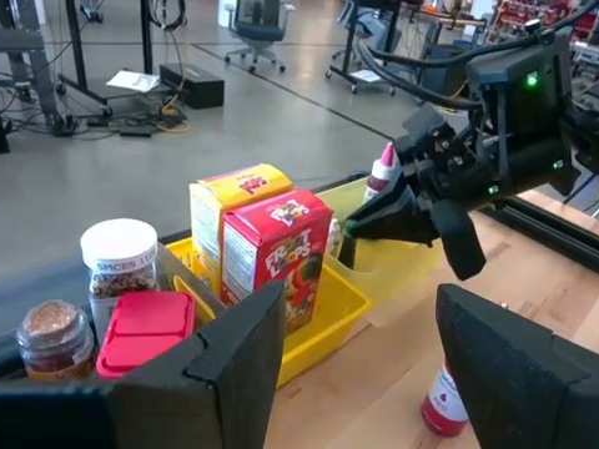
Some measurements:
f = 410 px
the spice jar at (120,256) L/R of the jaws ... left
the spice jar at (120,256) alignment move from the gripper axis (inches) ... left 5.3, then down 1.7
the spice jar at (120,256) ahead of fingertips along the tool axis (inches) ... 4.9
